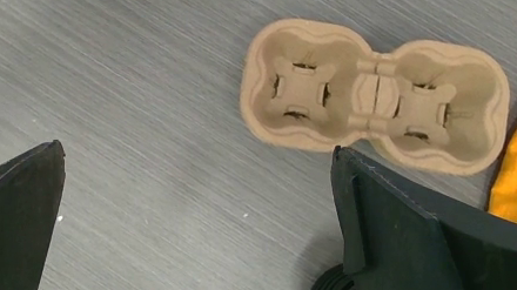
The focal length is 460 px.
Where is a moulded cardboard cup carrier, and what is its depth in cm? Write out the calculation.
Position in the image: (428, 101)
Edge pixels: (243, 74), (506, 117)
Span in pixels = sqrt((506 - 243)^2 + (117 - 74)^2) = 266 px
Physical span: about 21.4 cm
Depth = focal length * physical span / span in pixels = 460 * 21.4 / 266 = 37.0 cm
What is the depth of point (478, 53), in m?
0.37
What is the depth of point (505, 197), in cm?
39.9
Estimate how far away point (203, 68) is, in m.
0.44
